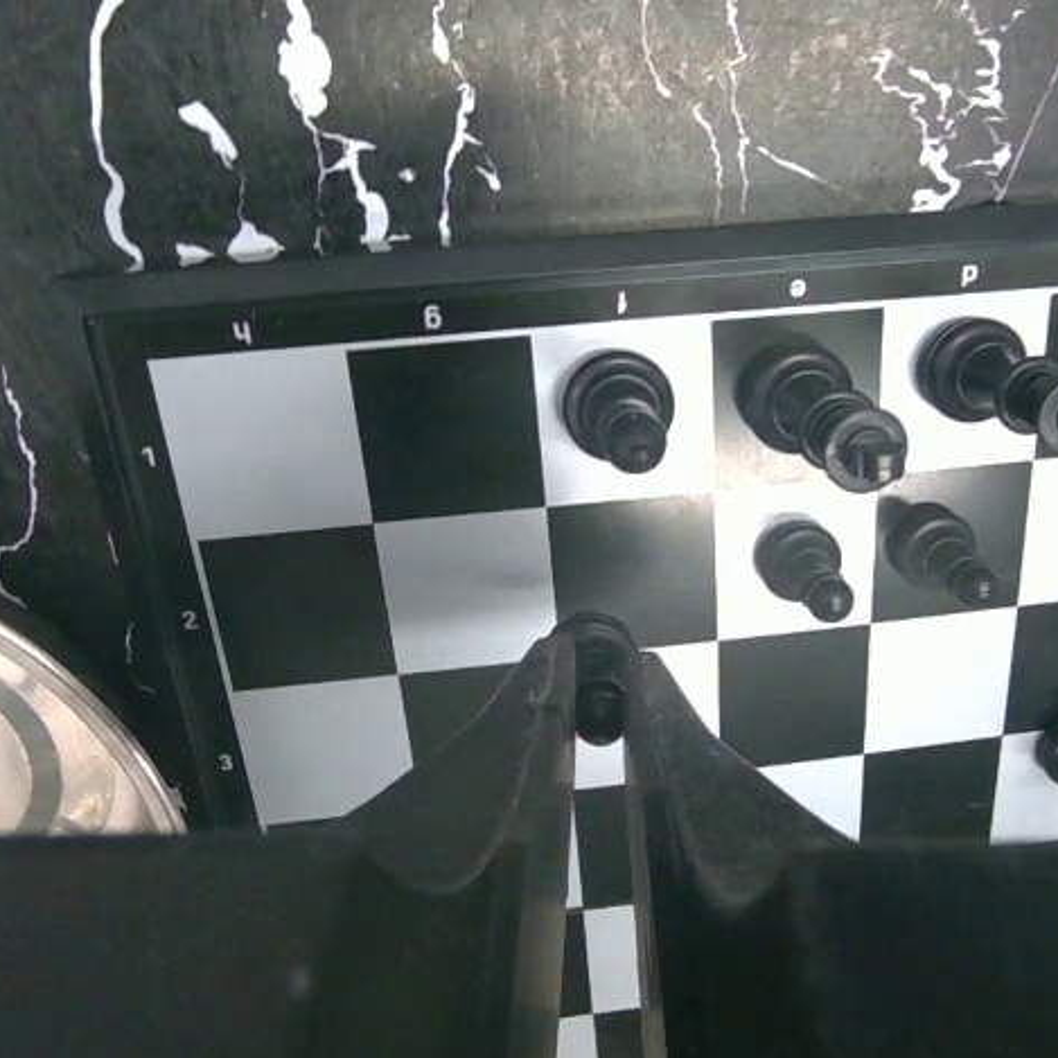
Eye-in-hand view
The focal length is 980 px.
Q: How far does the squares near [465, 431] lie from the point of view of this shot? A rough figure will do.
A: Maybe 0.17 m.
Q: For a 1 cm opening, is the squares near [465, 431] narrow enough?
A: No
